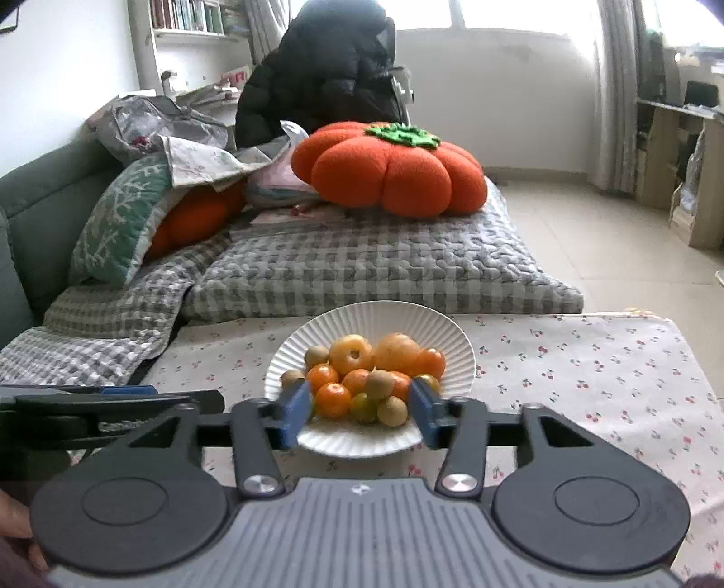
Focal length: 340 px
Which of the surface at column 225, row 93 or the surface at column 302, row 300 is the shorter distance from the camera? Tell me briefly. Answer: The surface at column 302, row 300, it seems.
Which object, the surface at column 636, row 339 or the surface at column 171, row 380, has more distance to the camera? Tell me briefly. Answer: The surface at column 171, row 380 is the farther one.
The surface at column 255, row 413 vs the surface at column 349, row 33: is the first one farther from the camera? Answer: no
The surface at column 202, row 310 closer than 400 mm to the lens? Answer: no
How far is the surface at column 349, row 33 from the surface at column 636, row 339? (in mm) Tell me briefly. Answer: They're about 1370 mm apart.
